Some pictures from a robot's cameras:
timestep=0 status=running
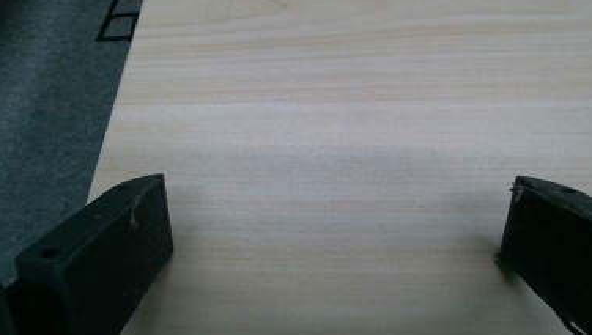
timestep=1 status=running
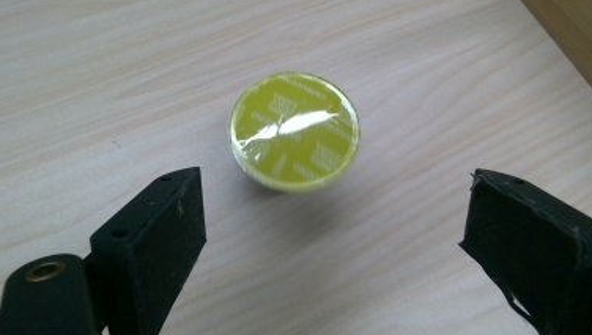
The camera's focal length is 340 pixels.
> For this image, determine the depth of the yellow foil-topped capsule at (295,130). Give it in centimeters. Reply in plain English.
Close to 13.1 cm.
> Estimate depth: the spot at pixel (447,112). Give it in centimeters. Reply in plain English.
I'd estimate 18.4 cm.
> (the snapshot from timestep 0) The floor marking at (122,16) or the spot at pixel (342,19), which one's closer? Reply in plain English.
Should be the spot at pixel (342,19).
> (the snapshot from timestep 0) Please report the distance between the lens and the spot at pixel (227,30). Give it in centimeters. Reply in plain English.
The spot at pixel (227,30) sits about 15.0 cm away.
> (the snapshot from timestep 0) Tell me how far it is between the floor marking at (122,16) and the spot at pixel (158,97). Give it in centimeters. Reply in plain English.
101.4 cm or so.
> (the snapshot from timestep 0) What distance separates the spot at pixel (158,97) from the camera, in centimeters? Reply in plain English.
Somewhere near 13.7 cm.
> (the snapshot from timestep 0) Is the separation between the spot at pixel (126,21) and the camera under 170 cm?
Yes
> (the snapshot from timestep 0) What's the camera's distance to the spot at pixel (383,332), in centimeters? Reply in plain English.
It's about 9.6 cm away.
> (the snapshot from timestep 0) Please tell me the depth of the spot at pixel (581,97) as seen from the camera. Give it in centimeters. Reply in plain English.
The spot at pixel (581,97) sits about 12.3 cm away.
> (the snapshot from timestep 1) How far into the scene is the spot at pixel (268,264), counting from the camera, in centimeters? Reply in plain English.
Around 15.1 cm.
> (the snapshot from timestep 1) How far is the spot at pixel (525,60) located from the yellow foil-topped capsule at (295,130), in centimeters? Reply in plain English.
~16.2 cm
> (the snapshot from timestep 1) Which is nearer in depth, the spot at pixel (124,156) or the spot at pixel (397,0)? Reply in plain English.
Looks like the spot at pixel (124,156).
